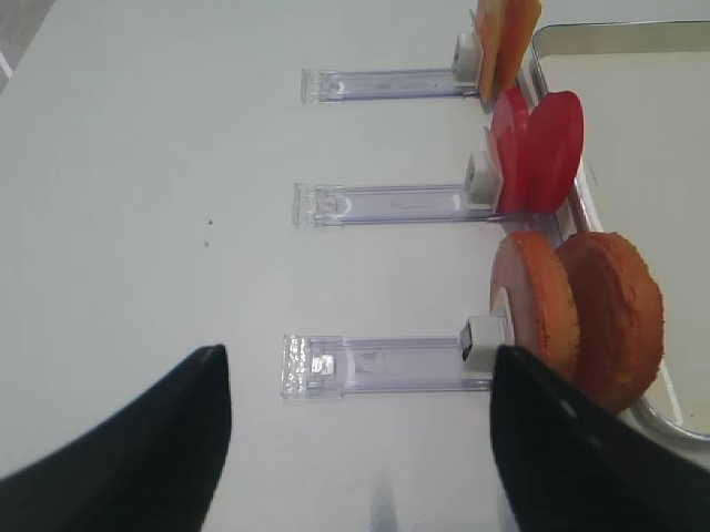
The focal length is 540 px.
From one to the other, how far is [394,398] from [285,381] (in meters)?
0.066

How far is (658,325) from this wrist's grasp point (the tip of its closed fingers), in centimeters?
17.4

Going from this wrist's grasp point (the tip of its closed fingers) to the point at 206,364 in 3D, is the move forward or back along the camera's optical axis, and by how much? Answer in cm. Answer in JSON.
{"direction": "back", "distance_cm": 1.7}

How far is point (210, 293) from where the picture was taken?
1.197ft

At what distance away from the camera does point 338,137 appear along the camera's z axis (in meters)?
0.447

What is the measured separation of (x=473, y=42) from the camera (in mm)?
456

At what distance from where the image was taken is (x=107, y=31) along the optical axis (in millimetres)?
549

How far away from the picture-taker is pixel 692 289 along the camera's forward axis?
35.3cm

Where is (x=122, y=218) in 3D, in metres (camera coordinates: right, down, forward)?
(-0.173, -0.017, 0.404)

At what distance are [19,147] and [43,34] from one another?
0.167 metres

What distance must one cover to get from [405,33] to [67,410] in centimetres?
42.3

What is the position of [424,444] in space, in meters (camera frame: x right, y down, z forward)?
(0.038, 0.113, 0.304)

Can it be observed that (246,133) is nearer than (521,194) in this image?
No

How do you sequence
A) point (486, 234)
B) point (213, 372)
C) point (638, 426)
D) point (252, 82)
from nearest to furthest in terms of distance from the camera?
1. point (213, 372)
2. point (638, 426)
3. point (486, 234)
4. point (252, 82)

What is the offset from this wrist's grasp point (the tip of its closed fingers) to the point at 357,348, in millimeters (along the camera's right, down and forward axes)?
(0, 39, 216)

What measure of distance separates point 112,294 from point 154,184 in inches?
3.86

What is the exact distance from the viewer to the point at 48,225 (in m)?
0.403

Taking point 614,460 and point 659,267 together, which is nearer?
point 614,460

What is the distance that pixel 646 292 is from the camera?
0.792 ft

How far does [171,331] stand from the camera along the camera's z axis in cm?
34.9

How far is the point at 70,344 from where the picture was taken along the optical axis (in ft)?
1.137

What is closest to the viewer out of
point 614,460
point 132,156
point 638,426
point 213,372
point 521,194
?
point 614,460

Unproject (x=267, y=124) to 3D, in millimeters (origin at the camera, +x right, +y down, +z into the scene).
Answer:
(-75, -99, 459)

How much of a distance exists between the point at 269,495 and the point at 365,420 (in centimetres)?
6.5

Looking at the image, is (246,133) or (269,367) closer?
(269,367)

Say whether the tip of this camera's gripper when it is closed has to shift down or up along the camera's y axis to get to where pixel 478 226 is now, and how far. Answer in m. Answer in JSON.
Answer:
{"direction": "up", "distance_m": 0.039}

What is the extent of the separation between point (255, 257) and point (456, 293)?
140mm
